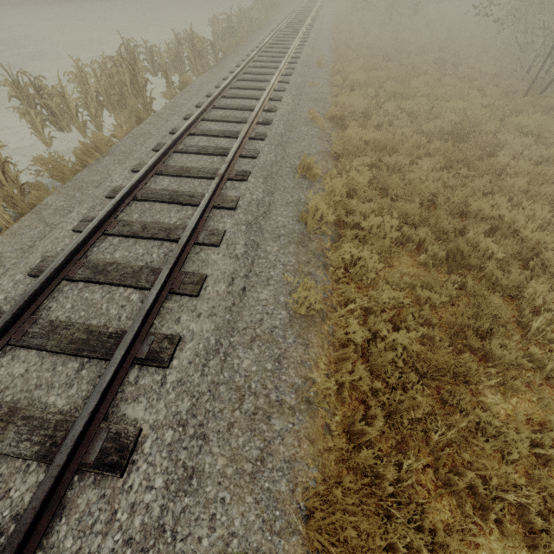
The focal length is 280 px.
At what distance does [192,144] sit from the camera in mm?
6812

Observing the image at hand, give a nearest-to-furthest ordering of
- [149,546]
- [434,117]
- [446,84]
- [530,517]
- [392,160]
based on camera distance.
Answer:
[149,546]
[530,517]
[392,160]
[434,117]
[446,84]

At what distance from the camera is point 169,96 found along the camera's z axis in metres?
10.1

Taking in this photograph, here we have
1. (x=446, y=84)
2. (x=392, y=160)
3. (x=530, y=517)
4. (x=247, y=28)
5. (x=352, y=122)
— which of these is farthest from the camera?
(x=247, y=28)

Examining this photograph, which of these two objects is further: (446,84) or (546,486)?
(446,84)

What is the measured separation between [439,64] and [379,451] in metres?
17.2

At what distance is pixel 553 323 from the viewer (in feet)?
13.8

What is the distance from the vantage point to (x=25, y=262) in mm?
4172

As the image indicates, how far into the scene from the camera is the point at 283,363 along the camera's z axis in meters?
3.28

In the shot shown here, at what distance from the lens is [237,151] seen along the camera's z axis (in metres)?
6.35

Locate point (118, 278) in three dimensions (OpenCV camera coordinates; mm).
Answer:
(-2214, 18, 3861)

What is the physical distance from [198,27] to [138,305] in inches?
1236

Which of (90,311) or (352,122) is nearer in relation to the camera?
(90,311)

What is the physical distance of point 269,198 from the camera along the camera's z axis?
5.49 meters

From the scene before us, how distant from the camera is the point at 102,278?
386 centimetres

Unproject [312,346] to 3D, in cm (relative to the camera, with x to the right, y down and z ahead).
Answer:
(46, 89, 353)

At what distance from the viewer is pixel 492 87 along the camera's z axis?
35.9 ft

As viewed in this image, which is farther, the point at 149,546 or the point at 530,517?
the point at 530,517

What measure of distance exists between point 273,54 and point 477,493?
16.4 m

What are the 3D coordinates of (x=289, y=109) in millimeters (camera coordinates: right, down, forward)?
(388, -5173, 8555)

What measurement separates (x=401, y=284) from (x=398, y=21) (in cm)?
2784

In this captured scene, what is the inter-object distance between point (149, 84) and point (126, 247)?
1302 centimetres

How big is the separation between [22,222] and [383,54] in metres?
17.3
